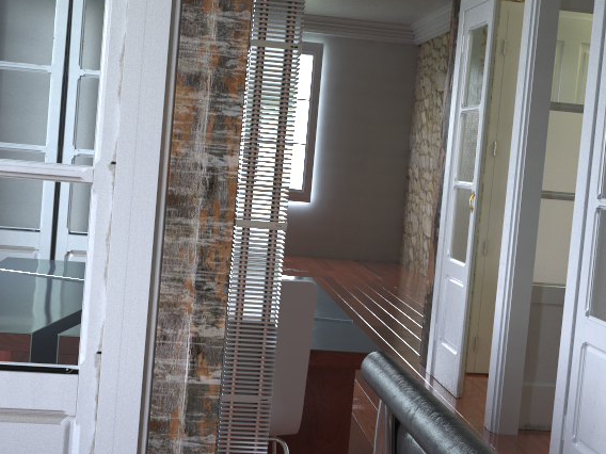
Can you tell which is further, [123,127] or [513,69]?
[513,69]

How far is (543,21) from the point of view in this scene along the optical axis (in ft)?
14.4

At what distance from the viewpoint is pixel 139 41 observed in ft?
6.80

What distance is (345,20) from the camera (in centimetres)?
1164

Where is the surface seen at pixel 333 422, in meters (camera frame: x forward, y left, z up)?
(3.39, -0.11, -0.70)

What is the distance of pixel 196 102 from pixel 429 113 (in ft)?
30.3

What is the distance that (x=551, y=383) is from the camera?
4.67m

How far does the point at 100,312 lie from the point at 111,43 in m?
0.60

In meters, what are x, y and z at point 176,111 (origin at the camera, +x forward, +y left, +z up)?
(2.08, 0.28, 0.26)

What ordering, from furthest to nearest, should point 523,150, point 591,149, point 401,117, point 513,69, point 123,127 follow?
point 401,117
point 513,69
point 523,150
point 591,149
point 123,127

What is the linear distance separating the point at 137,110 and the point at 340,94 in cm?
991

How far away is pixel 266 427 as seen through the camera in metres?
2.15

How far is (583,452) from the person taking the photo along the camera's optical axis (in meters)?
3.56

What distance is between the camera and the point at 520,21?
566 centimetres

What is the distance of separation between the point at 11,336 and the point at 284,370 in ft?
2.52

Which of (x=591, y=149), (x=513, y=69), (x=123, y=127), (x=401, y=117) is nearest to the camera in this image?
(x=123, y=127)

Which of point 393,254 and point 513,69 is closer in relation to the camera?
point 513,69

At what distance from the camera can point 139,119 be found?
2087mm

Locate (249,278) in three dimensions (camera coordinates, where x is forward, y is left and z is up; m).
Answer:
(2.11, 0.12, -0.11)

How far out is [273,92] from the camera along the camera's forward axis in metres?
2.10

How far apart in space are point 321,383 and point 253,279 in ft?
4.44

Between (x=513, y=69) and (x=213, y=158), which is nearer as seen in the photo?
(x=213, y=158)

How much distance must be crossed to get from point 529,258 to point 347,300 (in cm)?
410
